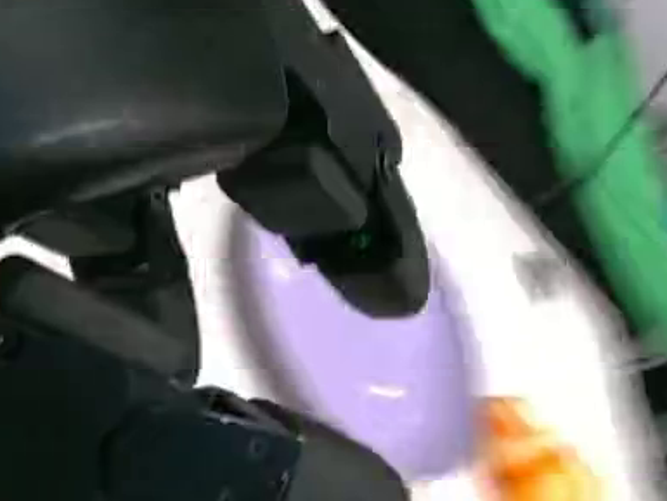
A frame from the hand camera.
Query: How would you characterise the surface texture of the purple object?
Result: Smooth and slightly glossy
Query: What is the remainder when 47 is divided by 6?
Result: The remainder is 5.
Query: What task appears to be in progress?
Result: The robotic hand appears to be reaching for or grasping an object on the white surface.
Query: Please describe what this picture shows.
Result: A black robotic hand is positioned over a smooth purple object on a white surface, with a blurry orange item nearby and green material in the background.
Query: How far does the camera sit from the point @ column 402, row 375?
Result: 41.0 centimetres
